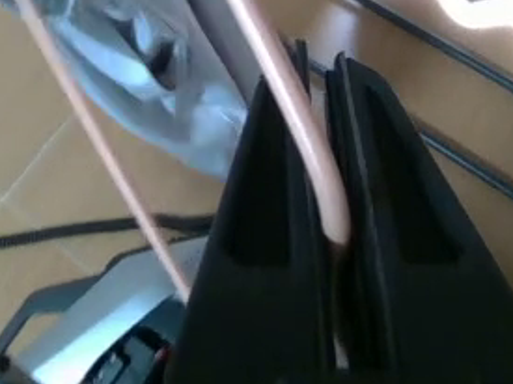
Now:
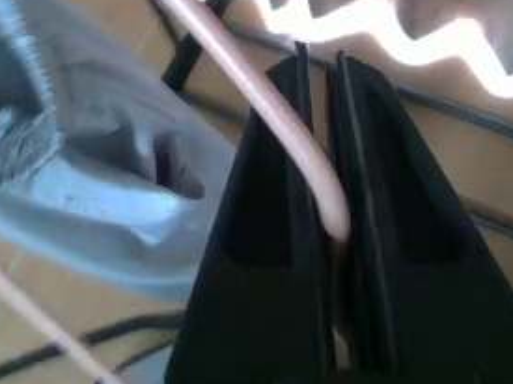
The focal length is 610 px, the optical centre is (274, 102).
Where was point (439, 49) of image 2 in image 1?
[495, 16]
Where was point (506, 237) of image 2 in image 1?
out of view
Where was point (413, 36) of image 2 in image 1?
out of view
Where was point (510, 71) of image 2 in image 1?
out of view
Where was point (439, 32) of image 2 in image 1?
out of view
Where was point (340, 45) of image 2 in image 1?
out of view
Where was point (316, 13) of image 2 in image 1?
out of view
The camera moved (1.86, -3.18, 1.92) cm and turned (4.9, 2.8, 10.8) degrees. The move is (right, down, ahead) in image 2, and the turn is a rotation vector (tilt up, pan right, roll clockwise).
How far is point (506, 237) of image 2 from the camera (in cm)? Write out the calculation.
In image 1: out of view, so can't triangulate
Depth ≈ 94.8 cm
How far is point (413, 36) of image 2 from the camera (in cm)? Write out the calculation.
In image 1: out of view, so can't triangulate
Depth ≈ 109.1 cm
